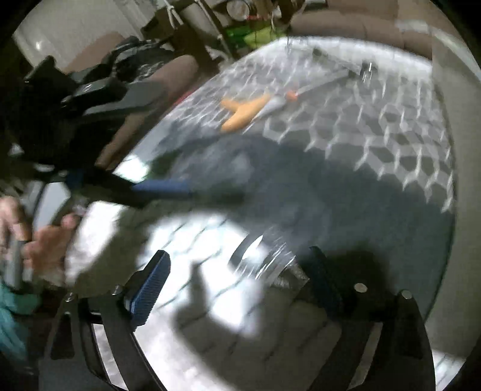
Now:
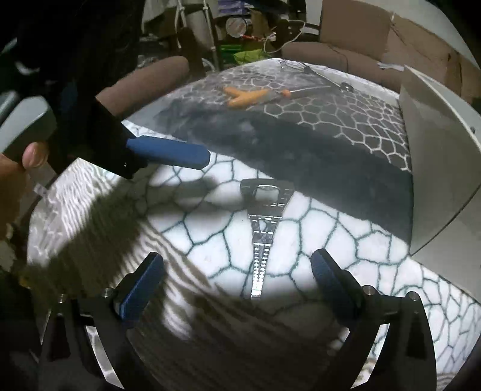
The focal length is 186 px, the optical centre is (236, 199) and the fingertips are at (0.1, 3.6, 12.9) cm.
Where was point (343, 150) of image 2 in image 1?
[364, 194]
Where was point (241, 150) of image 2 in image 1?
[232, 207]
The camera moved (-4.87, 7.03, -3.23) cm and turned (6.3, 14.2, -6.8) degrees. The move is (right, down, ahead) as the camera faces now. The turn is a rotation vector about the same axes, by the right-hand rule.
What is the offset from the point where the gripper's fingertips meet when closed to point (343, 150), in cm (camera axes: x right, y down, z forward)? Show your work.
In image 1: (364, 194)
Lens distortion: too large to triangulate
Depth by eye ≈ 16.7 cm
Right of the camera ≈ 11.2 cm
Down from the camera ≈ -5.2 cm
Offset = (right, down, depth) - fingertips = (11.2, -5.2, 16.7) - (0.1, 3.6, 12.9) = (11.1, -8.8, 3.8) cm
Would the fingertips close on that exact spot? no
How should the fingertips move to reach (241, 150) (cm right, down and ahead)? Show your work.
In image 1: (232, 207)
Lens distortion: small
Corrected for the turn = (232, 207) rotated by (-6.3, -14.2, 6.8) degrees = (182, 225)
Disparity in y = 225 - 150 = 75 px
Pixels from centre = 225 - 199 = 26 px
Depth = (focal length * move down - pixels from centre * move ahead) / disparity = (186 * 7.03 - 26 * (-3.23)) / 75 = (1307.58 - (-83.98)) / 75 = 1391.56 / 75 = 18.6 cm
Right of the camera ≈ 0.6 cm
Down from the camera ≈ -5.0 cm
Offset = (right, down, depth) - fingertips = (0.6, -5.0, 18.6) - (0.1, 3.6, 12.9) = (0.5, -8.6, 5.7) cm
Would the fingertips close on that exact spot? no
